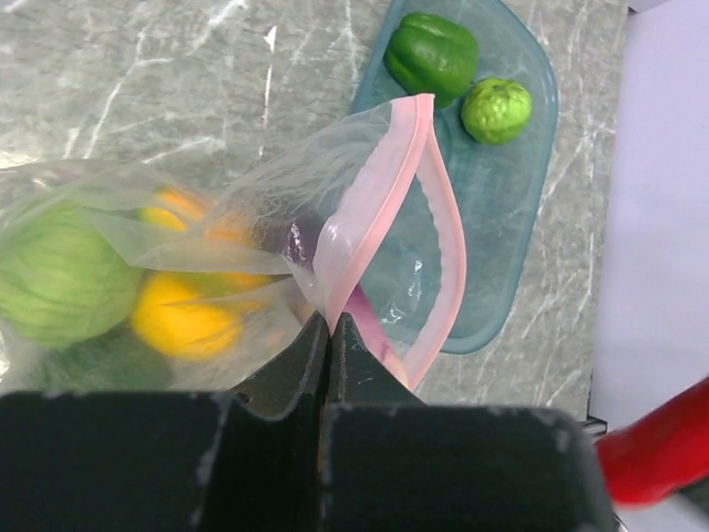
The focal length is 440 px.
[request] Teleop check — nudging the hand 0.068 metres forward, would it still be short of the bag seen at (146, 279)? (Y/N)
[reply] Y
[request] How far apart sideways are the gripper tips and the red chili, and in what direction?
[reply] 0.130 metres right
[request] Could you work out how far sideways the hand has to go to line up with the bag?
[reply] 0.134 metres left
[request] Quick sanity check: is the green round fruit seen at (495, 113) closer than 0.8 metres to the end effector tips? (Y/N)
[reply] Y
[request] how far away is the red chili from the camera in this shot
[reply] Approx. 0.174 metres
